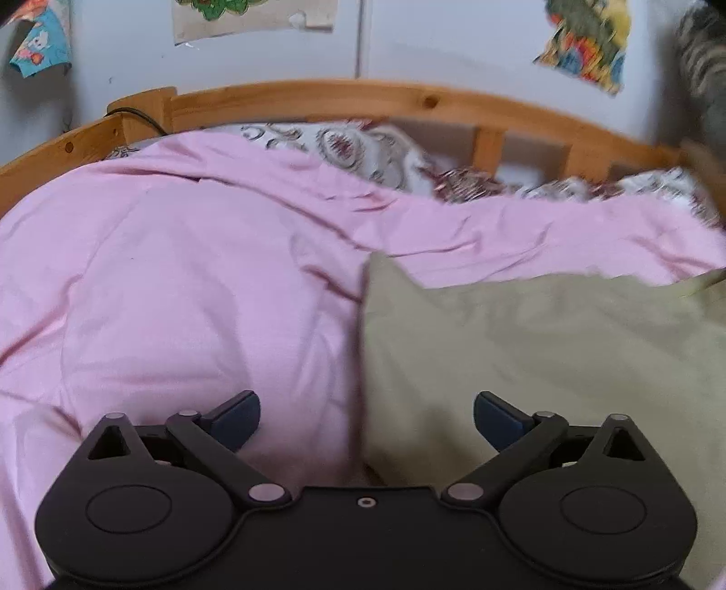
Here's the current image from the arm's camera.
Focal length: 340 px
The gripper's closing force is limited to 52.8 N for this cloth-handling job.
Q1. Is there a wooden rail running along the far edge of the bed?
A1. Yes, there is.

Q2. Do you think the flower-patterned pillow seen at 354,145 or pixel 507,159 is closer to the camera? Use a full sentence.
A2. For the flower-patterned pillow seen at 354,145 versus pixel 507,159, closer to the camera is the flower-patterned pillow seen at 354,145.

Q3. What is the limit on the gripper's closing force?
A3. 52.8 N

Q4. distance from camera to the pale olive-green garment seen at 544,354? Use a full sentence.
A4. In this image, the depth of the pale olive-green garment seen at 544,354 is roughly 239 mm.

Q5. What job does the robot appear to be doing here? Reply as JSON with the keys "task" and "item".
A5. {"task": "handling or folding cloth on a bed", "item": "olive-green cloth"}

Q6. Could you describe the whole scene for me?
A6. A dark two-fingered gripper is in front of a bed draped in pink fabric, with a plain olive-green cloth on the right. Behind them are patterned fabrics and a wooden rail, and colourful pictures are stuck on the pale wall.

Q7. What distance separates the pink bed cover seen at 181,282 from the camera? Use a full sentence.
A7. The pink bed cover seen at 181,282 lies at roughly 164 mm from the camera.

